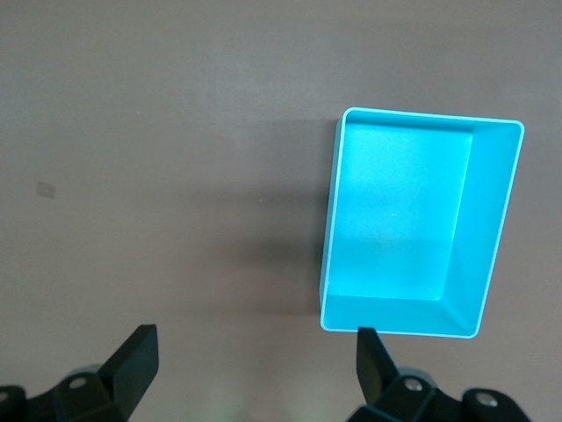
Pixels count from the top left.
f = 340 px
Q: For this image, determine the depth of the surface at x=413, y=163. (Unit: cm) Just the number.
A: 54.7
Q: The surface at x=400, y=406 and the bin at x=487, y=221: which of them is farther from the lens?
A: bin at x=487, y=221
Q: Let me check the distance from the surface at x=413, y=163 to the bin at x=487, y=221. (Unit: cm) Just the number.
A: 13.9
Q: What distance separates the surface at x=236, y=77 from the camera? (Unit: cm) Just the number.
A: 51.7
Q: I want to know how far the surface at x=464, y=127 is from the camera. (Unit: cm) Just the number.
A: 51.1
